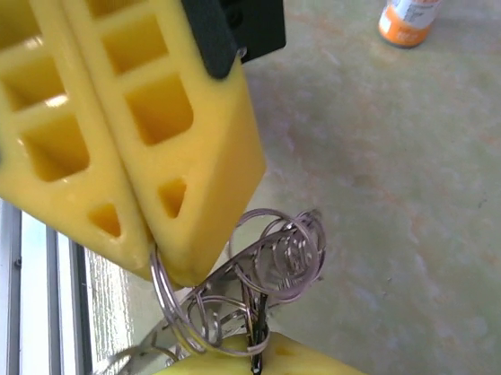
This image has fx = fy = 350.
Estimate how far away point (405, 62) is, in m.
0.37
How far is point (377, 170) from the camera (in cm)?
31.4
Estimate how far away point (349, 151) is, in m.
0.32
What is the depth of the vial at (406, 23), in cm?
34.3
